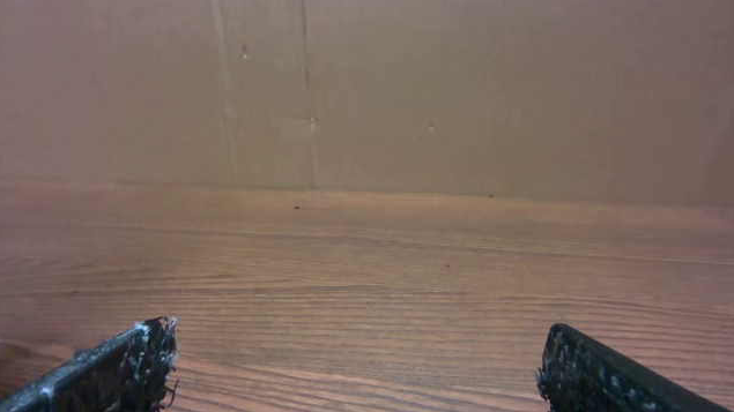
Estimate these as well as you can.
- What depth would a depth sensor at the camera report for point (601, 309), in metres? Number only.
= 0.367
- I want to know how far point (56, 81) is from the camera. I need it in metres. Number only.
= 0.637
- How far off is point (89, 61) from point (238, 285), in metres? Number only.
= 0.506
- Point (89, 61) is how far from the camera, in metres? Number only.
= 0.617
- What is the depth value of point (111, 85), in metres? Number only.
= 0.628
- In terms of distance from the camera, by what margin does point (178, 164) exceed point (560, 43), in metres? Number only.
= 0.153
